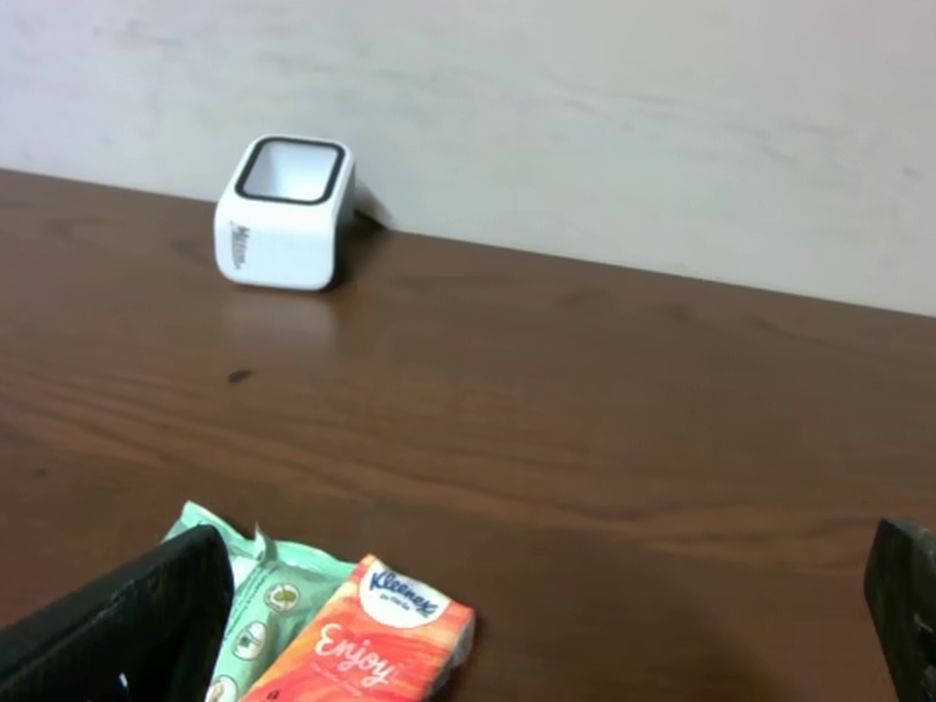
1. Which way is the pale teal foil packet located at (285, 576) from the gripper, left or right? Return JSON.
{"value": "left"}
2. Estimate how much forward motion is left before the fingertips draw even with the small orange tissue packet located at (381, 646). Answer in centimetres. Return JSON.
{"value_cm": 8.2}
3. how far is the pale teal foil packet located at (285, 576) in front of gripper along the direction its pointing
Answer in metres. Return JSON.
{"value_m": 0.109}
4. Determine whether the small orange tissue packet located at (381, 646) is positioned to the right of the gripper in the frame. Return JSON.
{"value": false}
